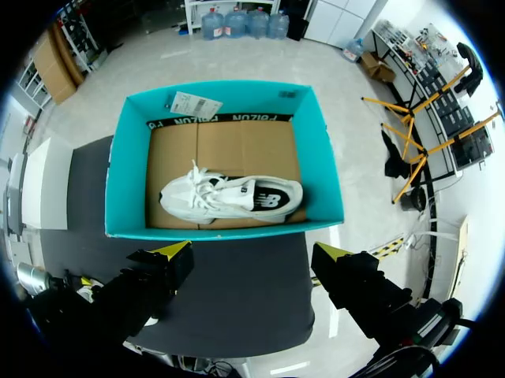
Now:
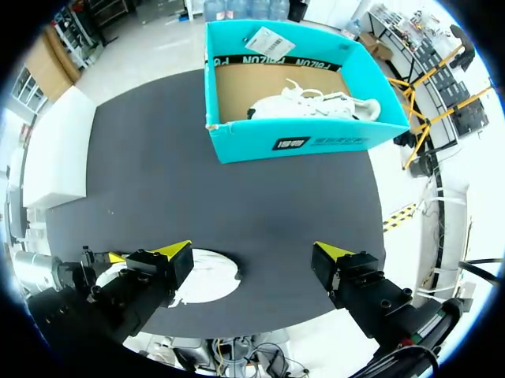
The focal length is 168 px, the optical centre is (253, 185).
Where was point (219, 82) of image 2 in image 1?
[152, 149]
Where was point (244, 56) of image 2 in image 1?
[174, 119]
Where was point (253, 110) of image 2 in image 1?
[161, 195]
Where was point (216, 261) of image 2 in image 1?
hidden
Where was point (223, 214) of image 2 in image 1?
hidden
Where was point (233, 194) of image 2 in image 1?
hidden
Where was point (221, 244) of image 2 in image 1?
hidden
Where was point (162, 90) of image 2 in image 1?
hidden
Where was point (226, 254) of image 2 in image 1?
hidden
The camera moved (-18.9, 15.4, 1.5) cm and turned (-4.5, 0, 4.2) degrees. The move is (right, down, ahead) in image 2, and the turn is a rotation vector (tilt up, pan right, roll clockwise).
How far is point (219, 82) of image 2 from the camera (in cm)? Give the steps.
In image 1: (152, 149)
Lens distortion: too large to triangulate
Depth: about 35.3 cm
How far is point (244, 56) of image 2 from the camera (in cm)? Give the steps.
In image 1: (174, 119)
Lens distortion: too large to triangulate
Depth: about 33.8 cm
